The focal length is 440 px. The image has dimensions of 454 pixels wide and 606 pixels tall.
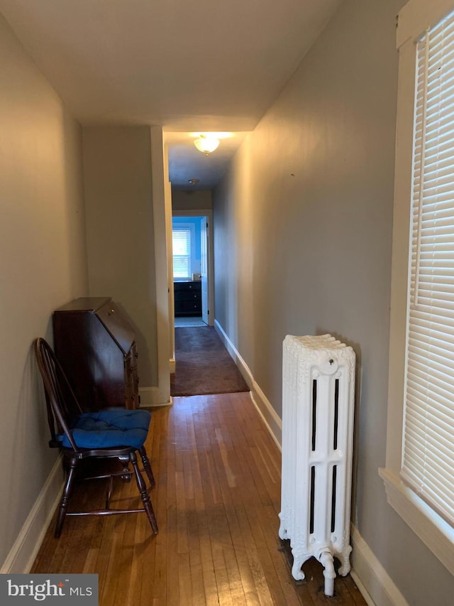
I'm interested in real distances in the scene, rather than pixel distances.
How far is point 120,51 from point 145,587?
2378mm

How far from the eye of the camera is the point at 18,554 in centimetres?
173

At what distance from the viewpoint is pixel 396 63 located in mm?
1366

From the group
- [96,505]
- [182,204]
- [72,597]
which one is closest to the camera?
[72,597]

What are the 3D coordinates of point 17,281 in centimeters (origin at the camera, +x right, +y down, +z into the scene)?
(-88, -9, 185)

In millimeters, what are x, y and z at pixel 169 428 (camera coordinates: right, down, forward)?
(-427, 938, 3291)

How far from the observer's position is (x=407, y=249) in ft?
4.37

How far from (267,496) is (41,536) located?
112 centimetres

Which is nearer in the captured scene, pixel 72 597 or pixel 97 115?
pixel 72 597

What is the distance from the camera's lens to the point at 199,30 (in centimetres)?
193

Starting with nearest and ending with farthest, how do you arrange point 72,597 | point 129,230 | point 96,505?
point 72,597 → point 96,505 → point 129,230

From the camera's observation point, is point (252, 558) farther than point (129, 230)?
No

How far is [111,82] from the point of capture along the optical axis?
8.23ft

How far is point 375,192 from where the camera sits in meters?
1.53

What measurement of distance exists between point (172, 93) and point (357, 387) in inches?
81.8

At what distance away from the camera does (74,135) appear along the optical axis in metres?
3.17

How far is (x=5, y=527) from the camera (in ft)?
5.40

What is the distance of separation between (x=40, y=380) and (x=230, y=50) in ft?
6.09

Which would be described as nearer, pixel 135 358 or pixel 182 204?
pixel 135 358

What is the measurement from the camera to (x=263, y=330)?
136 inches

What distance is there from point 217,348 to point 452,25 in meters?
5.02

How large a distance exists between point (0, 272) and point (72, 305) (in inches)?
40.9

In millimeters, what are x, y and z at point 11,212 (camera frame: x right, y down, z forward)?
(-877, -367, 1794)
